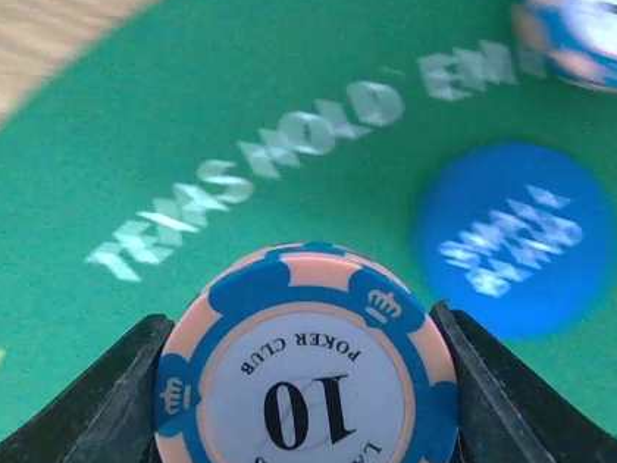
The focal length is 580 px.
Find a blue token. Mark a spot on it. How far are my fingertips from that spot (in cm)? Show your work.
Where the fingertips would meet: at (304, 345), depth ~ 9.6 cm
Blue token: at (516, 227), depth ~ 14.0 cm
Ahead = object depth - fingertip depth = 14.0 - 9.6 = 4.4 cm
Right of the fingertips ~ 5.2 cm
Down from the fingertips ~ -1.4 cm
Total distance = sqrt(ahead**2 + right**2 + down**2) = sqrt(4.4**2 + 5.2**2 + (-1.4)**2) = 7.0 cm
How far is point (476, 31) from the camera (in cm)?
14.2
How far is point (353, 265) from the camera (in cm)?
7.4
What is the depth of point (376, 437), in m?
0.074
